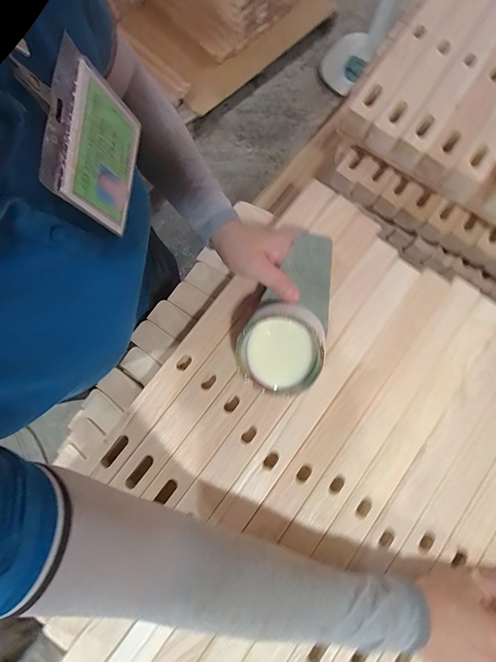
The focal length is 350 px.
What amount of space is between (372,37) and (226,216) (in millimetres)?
1712

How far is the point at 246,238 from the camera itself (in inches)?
13.57

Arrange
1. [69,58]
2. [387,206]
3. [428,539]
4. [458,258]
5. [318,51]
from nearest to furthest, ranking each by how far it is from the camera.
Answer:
[69,58]
[428,539]
[387,206]
[458,258]
[318,51]

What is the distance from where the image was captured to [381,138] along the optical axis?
0.40m

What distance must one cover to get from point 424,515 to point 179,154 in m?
0.45

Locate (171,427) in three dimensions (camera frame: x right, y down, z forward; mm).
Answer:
(-80, 101, 365)

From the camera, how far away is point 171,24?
5.130ft

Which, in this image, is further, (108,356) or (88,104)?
(108,356)

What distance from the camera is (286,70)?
5.502 ft

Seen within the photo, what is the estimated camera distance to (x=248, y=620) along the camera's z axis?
0.852 ft

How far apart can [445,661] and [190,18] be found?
2114mm

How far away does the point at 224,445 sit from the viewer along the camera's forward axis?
0.36m

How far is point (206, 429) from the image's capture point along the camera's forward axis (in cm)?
36.8

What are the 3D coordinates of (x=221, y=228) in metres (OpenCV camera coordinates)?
(-0.027, -0.105, 0.355)

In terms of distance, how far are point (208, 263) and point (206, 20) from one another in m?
1.65

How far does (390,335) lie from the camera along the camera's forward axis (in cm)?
38.0

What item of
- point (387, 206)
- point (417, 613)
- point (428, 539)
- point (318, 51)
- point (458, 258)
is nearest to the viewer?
point (417, 613)

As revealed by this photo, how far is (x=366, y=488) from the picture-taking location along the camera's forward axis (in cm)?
35.7

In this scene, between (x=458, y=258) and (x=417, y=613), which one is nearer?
(x=417, y=613)

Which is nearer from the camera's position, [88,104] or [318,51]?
[88,104]

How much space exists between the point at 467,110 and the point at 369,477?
16.73 inches

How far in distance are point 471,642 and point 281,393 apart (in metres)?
0.27

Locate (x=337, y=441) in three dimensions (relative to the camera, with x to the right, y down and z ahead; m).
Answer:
(0.094, 0.116, 0.365)
